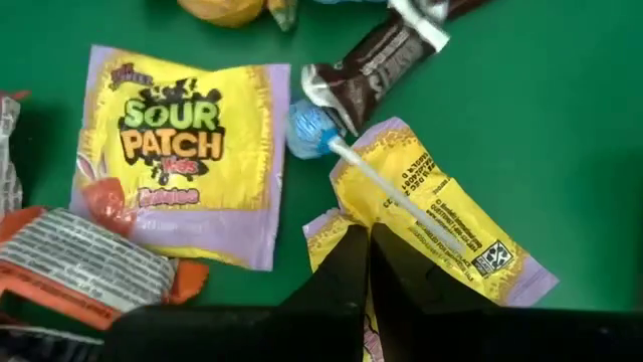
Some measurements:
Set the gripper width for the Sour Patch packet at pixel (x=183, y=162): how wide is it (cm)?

About 7.9 cm across.

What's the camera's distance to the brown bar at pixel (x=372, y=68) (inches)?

Estimated at 4.9 in.

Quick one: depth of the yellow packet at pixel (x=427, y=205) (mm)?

Close to 114 mm.

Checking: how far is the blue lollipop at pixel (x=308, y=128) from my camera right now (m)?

0.120 m.

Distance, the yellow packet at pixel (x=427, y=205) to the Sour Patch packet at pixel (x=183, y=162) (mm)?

Estimated: 91 mm.

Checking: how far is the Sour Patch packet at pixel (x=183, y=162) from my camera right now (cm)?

About 12.3 cm.

